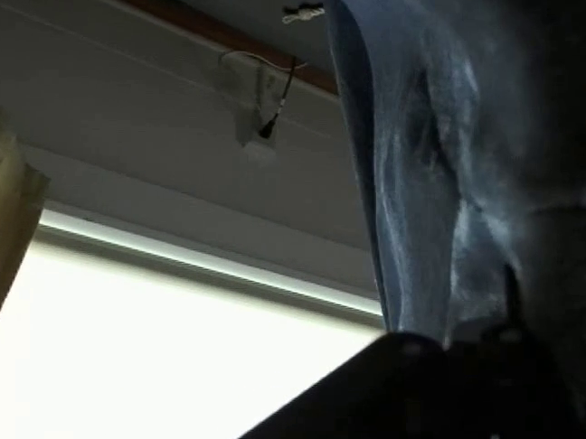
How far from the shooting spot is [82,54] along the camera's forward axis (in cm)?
166.8

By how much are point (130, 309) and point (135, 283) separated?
0.055m

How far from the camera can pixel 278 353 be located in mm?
1420

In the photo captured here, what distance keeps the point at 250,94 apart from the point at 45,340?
84.9cm

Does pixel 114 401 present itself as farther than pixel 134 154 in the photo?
No

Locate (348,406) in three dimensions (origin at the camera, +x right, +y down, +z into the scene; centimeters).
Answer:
(0.9, 3.0, 10.4)

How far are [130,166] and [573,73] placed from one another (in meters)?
1.473

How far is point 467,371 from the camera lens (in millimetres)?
118

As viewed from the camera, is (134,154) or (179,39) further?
(179,39)

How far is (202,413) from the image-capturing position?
4.212ft

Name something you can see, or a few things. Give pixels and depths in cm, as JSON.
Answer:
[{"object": "robe", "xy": [515, 118], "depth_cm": 11.4}]

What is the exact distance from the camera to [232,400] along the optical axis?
1.321 meters

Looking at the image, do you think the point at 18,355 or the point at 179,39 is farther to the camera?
the point at 179,39

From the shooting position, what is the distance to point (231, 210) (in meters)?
1.554

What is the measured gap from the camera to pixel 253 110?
5.858ft

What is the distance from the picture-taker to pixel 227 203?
1.580m

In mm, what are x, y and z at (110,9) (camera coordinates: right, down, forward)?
(-448, -530, 1802)

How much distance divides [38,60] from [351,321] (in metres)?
0.907
